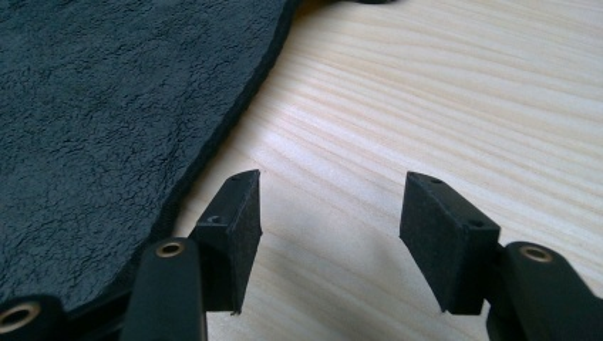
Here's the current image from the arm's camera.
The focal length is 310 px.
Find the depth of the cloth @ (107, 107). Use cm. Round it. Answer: 15 centimetres.
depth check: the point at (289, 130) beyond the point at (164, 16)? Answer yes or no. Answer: No.
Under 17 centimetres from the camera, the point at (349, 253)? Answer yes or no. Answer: Yes.
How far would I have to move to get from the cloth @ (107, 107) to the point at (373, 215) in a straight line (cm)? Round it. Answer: 14 centimetres.
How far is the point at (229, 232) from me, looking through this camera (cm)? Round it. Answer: 7 centimetres.
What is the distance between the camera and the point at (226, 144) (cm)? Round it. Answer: 14 centimetres.
